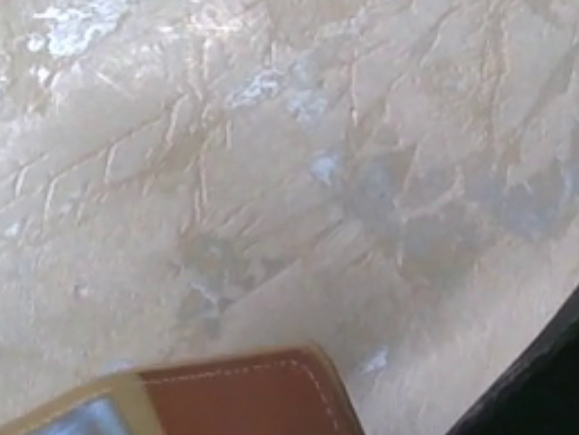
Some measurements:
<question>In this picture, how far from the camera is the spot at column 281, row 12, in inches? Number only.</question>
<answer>9.3</answer>
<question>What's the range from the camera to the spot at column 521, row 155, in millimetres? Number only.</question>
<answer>263</answer>
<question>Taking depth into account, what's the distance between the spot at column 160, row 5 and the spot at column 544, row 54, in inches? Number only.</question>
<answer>4.6</answer>
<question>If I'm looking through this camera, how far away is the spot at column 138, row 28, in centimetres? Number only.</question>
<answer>22.2</answer>
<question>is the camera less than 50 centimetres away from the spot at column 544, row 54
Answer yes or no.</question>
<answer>Yes.</answer>
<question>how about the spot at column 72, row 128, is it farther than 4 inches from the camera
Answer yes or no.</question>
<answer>Yes.</answer>
